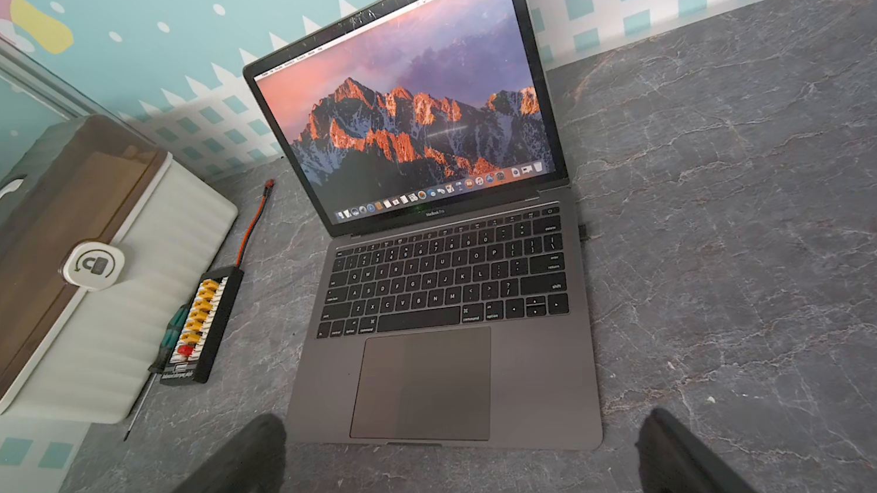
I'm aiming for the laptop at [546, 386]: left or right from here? Right
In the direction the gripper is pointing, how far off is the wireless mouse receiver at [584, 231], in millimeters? Approximately 260 mm
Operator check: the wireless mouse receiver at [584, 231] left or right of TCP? Right
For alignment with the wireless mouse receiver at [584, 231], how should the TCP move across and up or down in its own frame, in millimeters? 112 mm to the right, 83 mm down
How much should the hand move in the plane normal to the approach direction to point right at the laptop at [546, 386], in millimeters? 66 mm to the right, 158 mm down
